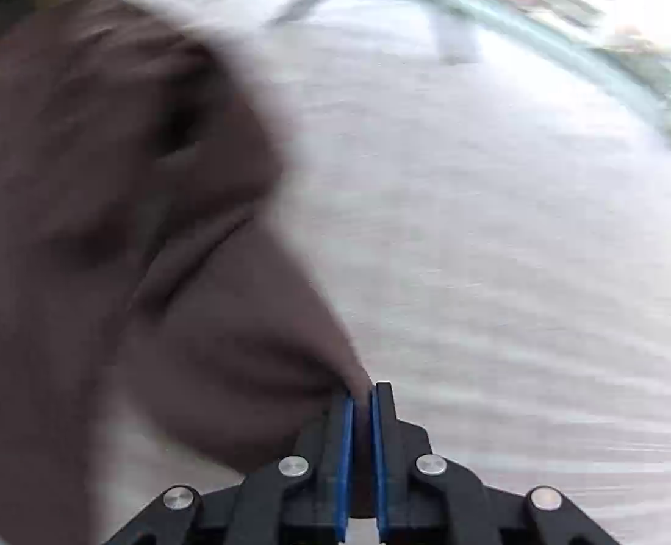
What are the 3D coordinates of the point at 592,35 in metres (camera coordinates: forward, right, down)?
(0.429, 0.421, -0.416)

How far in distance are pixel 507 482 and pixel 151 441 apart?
0.218 meters

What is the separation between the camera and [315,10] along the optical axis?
350 millimetres

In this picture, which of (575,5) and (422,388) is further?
(575,5)

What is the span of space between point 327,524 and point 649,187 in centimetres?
49.4

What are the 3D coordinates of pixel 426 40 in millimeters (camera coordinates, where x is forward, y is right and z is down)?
(353, 96, -261)

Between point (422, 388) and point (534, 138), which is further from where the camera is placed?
point (534, 138)

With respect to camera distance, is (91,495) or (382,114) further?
(382,114)

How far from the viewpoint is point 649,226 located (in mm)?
305

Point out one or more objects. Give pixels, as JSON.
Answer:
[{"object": "cloth", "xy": [265, 320]}, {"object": "brown garment", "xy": [57, 224]}]

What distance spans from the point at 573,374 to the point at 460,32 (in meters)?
0.399

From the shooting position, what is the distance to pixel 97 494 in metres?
0.162

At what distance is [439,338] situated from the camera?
0.735ft

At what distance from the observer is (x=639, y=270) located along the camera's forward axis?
0.909ft

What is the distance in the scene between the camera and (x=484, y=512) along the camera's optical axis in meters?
0.059

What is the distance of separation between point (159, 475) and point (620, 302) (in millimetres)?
370

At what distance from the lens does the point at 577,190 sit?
297 millimetres

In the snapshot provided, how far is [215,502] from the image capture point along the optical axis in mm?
69
